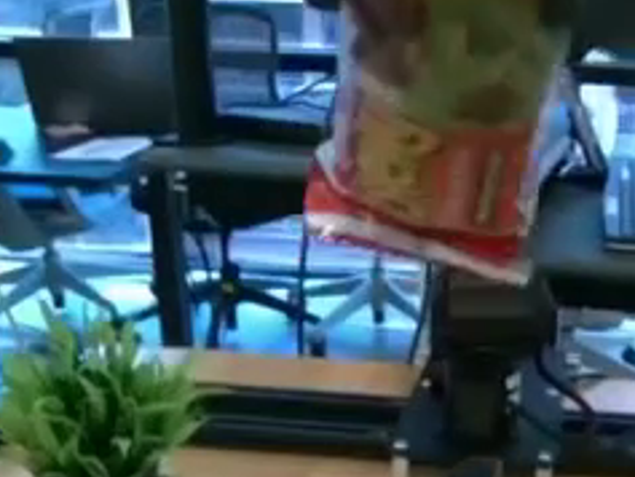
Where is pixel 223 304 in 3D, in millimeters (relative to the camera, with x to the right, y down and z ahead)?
(-286, 216, 2923)

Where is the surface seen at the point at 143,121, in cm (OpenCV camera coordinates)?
(-42.2, -28.7, 241.5)

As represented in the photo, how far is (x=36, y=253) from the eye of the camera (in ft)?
11.349

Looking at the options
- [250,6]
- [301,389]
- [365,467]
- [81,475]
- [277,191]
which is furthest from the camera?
[250,6]

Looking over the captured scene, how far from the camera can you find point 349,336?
294.7cm

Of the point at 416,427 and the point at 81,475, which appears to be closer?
the point at 81,475

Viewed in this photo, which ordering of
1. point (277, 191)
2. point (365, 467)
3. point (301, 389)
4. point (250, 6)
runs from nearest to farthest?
1. point (365, 467)
2. point (301, 389)
3. point (277, 191)
4. point (250, 6)

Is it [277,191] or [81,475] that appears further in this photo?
[277,191]

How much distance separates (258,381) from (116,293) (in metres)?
2.701

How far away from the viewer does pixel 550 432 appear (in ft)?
2.107

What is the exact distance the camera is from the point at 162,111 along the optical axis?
94.69 inches

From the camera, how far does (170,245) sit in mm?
2528

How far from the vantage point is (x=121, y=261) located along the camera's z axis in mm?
3471

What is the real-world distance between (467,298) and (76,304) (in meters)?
2.948

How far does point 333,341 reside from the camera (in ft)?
9.532

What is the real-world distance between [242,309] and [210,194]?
1979 mm

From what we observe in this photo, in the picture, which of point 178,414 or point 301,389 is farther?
point 301,389

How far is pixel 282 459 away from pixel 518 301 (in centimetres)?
22.5

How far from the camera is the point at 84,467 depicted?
0.519 metres

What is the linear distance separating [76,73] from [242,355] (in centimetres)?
174.4

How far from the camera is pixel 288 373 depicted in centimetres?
80.9

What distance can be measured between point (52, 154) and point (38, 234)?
108.1cm

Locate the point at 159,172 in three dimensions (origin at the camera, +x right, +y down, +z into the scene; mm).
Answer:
(-179, -74, 1115)
